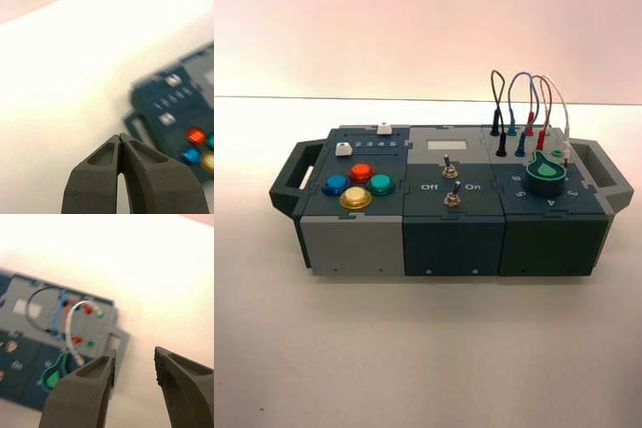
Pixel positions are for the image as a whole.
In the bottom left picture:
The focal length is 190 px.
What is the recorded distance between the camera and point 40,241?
1.591ft

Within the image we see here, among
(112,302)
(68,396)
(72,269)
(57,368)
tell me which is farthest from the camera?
(72,269)

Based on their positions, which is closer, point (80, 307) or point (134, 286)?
point (80, 307)

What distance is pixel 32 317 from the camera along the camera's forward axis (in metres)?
0.355

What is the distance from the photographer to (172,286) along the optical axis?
43.6 centimetres

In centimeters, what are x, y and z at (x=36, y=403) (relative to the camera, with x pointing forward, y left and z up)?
(32.2, 11.6, -13.6)

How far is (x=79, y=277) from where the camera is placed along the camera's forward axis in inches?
18.00

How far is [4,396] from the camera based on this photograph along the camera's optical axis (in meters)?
0.330

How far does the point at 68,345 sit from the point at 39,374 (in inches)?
2.68

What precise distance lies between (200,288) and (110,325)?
24.9 centimetres

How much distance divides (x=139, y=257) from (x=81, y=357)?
27.9cm

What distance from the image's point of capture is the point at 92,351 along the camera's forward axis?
334 mm

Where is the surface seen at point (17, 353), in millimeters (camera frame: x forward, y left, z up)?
(343, 154, -56)

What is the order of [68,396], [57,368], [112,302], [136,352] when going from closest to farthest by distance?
1. [68,396]
2. [57,368]
3. [112,302]
4. [136,352]

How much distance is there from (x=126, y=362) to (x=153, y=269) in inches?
8.97

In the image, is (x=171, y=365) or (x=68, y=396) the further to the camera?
(x=171, y=365)

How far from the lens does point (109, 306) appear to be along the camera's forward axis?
13.69 inches

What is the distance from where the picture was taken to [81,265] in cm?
46.4

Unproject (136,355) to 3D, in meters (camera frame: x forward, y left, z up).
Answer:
(0.411, -0.065, -0.075)

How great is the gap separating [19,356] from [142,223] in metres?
0.415

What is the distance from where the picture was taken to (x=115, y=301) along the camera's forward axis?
43.9cm

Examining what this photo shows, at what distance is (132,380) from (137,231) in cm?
36.0

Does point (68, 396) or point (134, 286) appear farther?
point (134, 286)
